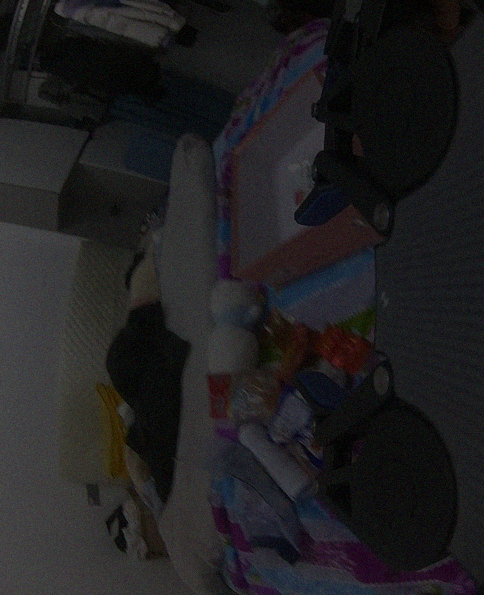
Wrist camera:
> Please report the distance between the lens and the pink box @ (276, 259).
18.1 in
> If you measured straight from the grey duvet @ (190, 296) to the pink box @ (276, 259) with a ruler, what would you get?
18.3 in
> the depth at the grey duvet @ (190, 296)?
34.3 in
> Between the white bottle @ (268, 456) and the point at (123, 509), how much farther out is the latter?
35.4 in
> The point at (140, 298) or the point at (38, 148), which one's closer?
the point at (140, 298)
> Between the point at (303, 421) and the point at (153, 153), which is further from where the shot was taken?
the point at (153, 153)
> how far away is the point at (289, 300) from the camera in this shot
21.4 in
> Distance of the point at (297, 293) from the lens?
20.6 in
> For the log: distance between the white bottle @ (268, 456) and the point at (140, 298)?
41.4 in
